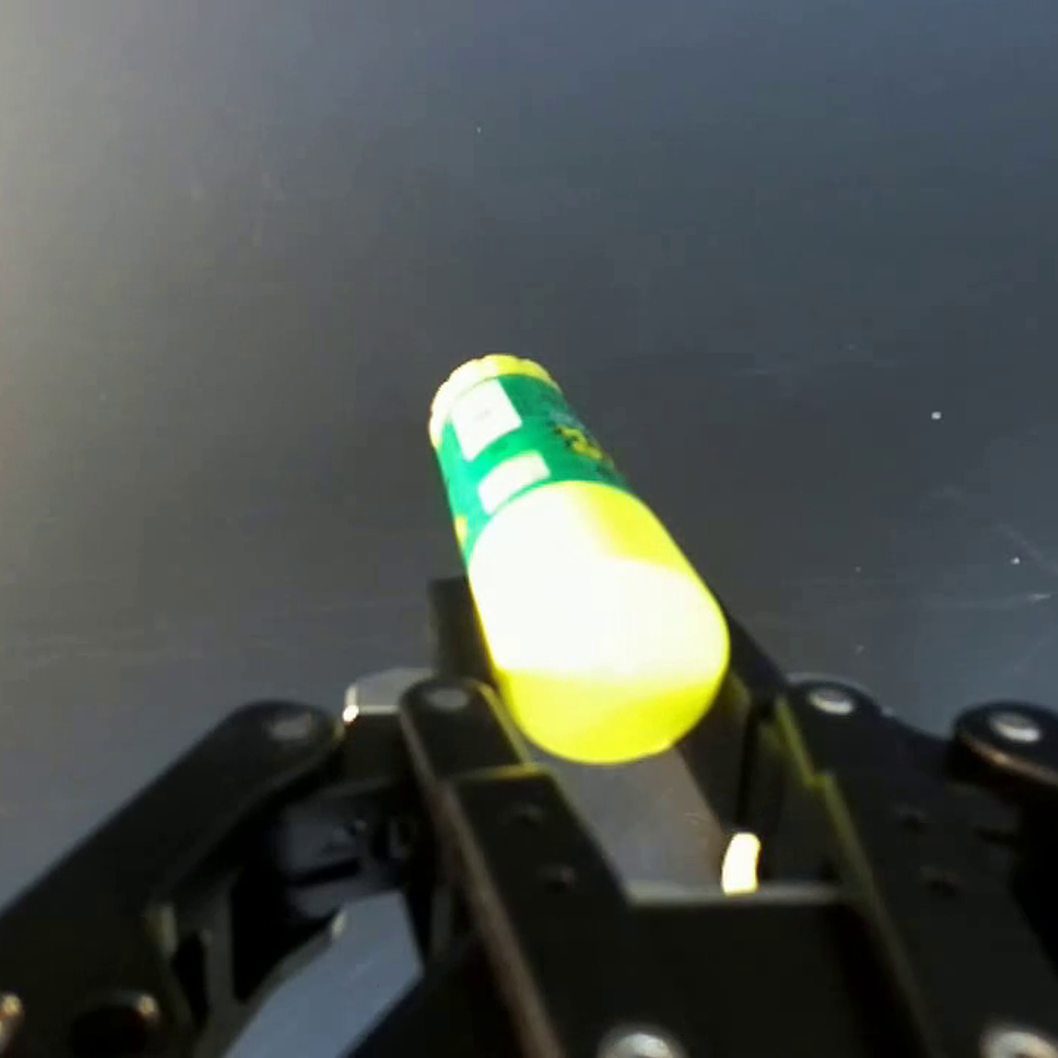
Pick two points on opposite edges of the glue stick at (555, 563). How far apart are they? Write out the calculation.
Actual span ~ 2.9 cm
Edge pixels: (478, 617), (643, 503)
Span in the image = sqrt((643 - 478)**2 + (617 - 503)**2) = 201 px
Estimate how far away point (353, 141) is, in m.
0.283
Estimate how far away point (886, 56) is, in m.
0.281
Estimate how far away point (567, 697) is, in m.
0.137
